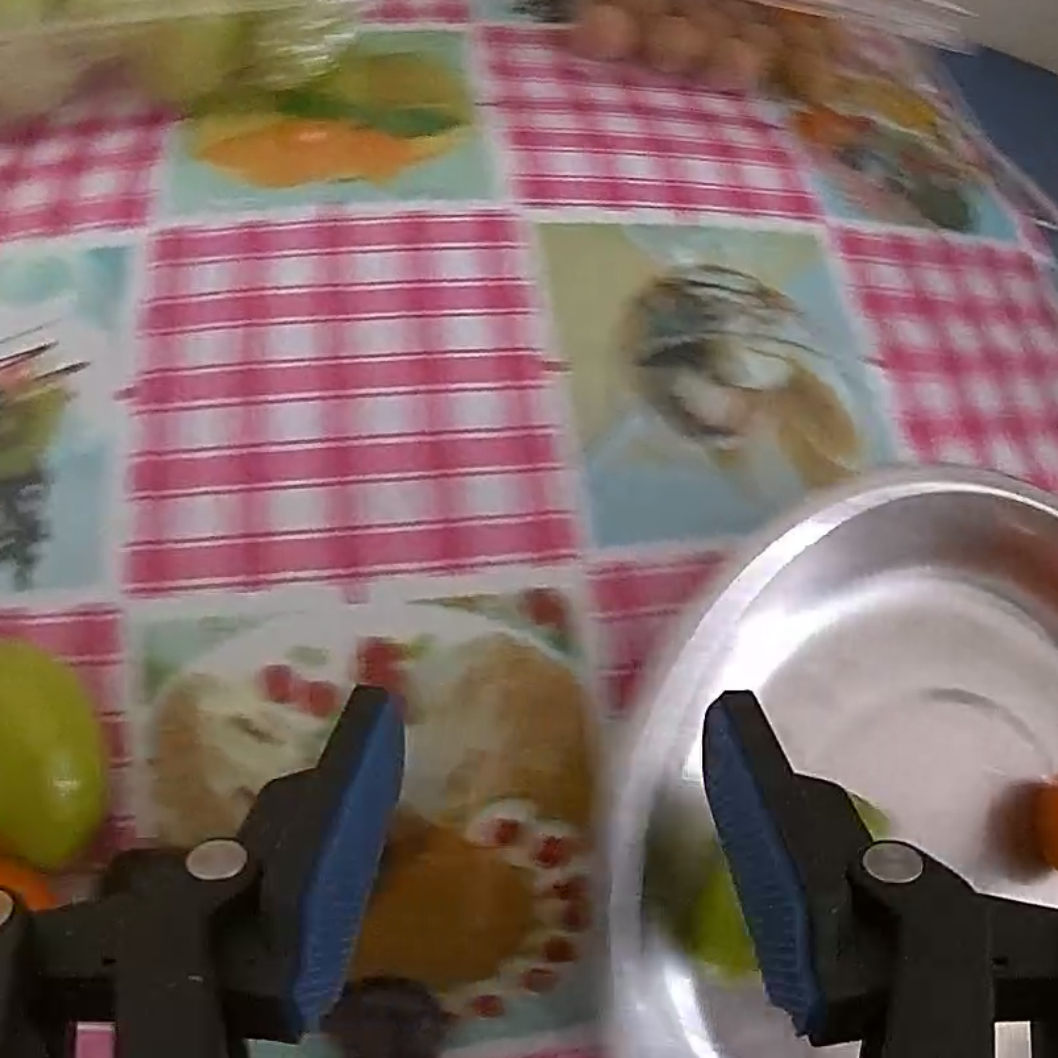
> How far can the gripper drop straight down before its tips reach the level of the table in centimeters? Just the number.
6.9
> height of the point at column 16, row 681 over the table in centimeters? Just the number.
3.1
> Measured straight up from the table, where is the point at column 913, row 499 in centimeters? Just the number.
3.2
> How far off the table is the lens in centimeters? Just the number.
20.0
